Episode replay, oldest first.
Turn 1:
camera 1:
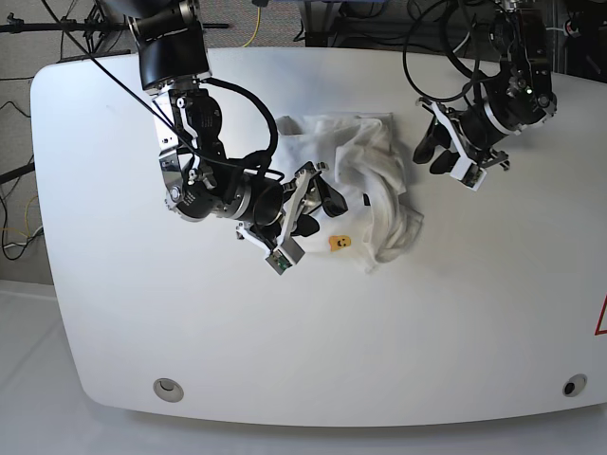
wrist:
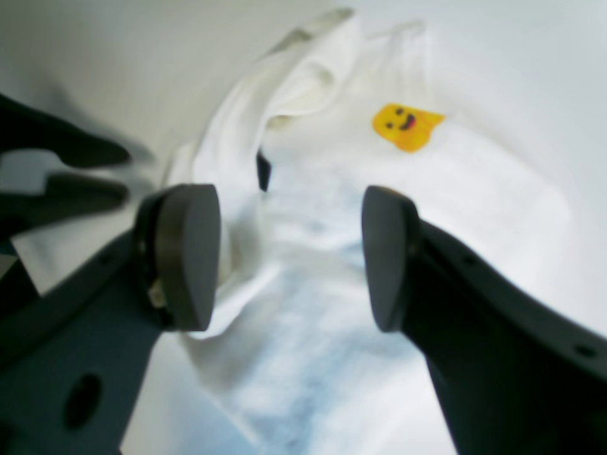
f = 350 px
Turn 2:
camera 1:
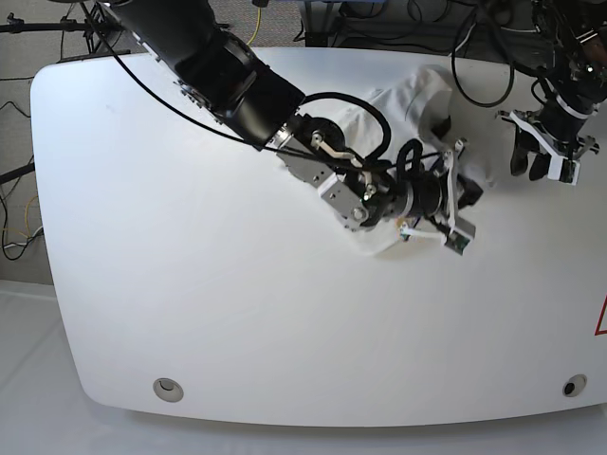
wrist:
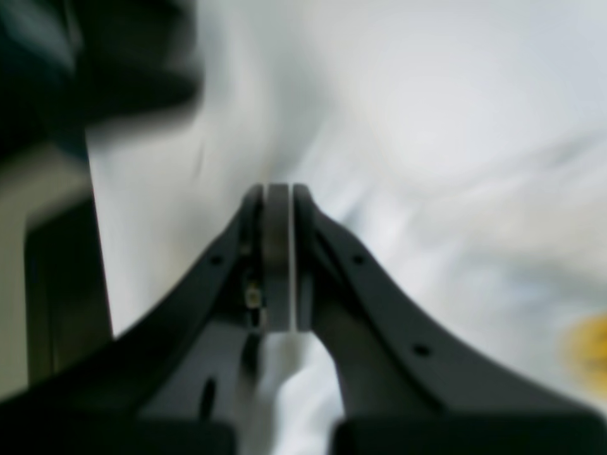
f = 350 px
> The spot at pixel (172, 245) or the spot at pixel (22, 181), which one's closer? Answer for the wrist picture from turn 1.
the spot at pixel (172, 245)
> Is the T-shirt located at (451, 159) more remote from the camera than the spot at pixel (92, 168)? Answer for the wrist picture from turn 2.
no
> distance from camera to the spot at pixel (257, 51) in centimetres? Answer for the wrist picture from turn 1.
27.2 centimetres
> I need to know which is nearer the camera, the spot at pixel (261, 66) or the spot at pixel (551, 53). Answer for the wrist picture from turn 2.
the spot at pixel (551, 53)
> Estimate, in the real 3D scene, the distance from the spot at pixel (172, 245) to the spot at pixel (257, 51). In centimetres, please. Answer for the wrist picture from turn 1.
24.0 centimetres
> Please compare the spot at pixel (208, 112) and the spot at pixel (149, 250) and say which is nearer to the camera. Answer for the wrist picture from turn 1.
the spot at pixel (149, 250)
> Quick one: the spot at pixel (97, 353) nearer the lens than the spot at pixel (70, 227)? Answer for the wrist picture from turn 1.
yes
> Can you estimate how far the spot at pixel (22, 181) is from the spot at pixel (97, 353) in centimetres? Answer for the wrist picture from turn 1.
36.6 centimetres
